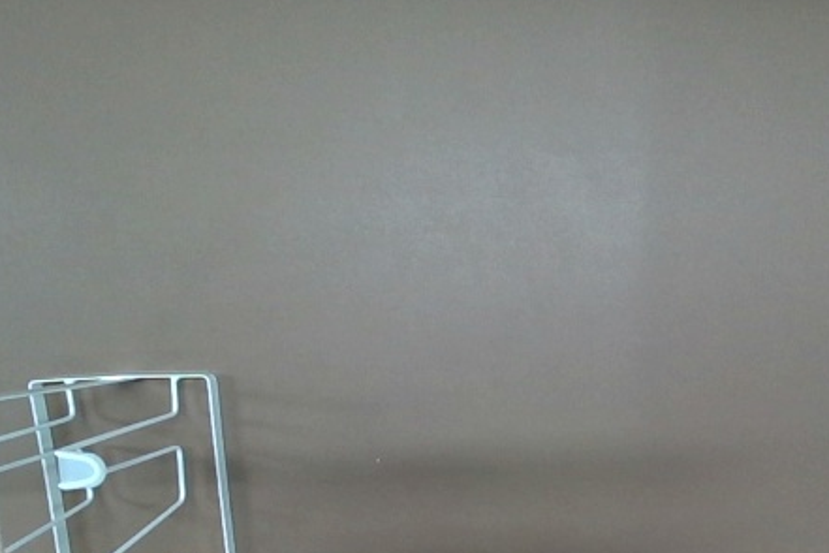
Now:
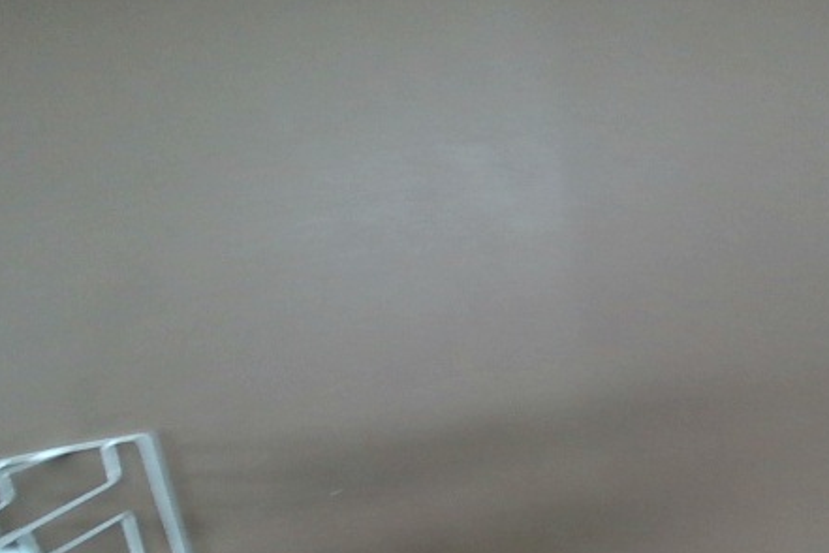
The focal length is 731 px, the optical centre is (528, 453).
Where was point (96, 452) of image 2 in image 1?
[163, 383]
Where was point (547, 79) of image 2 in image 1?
[645, 106]
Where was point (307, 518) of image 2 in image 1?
[346, 480]
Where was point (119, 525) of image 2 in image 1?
[171, 456]
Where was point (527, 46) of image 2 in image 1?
[631, 72]
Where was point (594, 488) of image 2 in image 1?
[624, 498]
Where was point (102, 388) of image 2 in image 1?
[179, 325]
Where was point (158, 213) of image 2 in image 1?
[262, 171]
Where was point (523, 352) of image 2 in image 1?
[578, 357]
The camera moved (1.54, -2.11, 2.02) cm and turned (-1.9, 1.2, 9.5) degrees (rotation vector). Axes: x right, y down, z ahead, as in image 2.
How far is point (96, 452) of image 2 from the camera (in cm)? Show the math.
Same point in image 1: (163, 383)
Lens distortion: small
Without the rotation = (163, 383) rotated by (1.9, -1.2, -9.5) degrees = (134, 421)
Disparity in x = 134 - 96 = 38 px
Pixels from centre = 134 - 528 = -394 px
Depth = (focal length · move right - pixels from centre · move ahead) / disparity = (731 · 1.54 - (-394) · 2.02) / 38 = (1125.74 - (-795.88)) / 38 = 1921.62 / 38 = 50.6 cm
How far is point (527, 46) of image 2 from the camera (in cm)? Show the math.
Same point in image 1: (631, 72)
Lens distortion: small
Without the rotation = (631, 72) rotated by (1.9, -1.2, -9.5) degrees = (550, 31)
Disparity in x = 550 - 527 = 23 px
Pixels from centre = 550 - 528 = 22 px
Depth = (focal length · move right - pixels from centre · move ahead) / disparity = (731 · 1.54 - 22 · 2.02) / 23 = (1125.74 - 44.44) / 23 = 1081.3 / 23 = 47.0 cm
